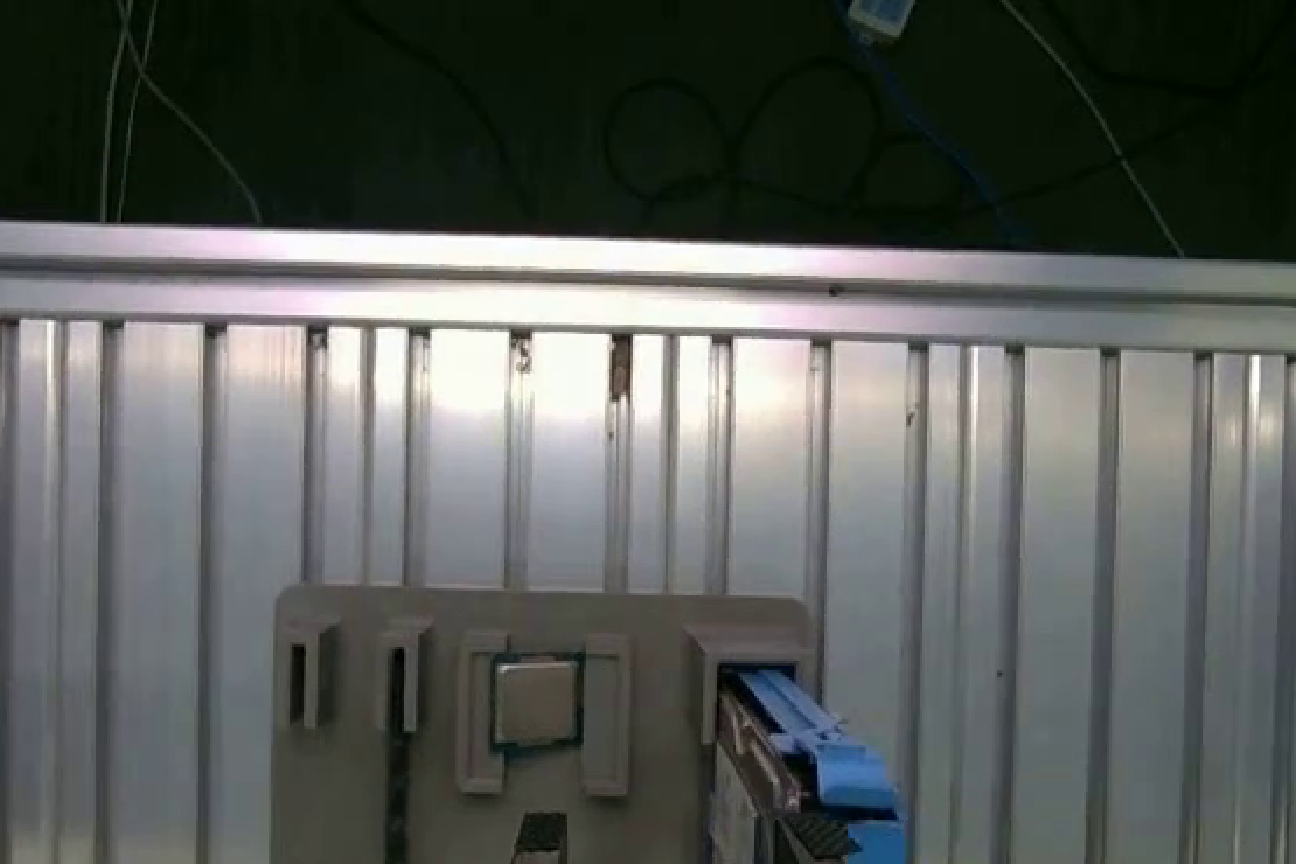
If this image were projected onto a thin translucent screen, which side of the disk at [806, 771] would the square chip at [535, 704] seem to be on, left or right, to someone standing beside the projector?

left

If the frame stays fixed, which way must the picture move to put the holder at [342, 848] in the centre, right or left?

right

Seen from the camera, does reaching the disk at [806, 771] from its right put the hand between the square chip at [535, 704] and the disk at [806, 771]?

no

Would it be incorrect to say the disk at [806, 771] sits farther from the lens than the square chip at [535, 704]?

yes

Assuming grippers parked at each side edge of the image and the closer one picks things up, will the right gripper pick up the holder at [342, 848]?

no

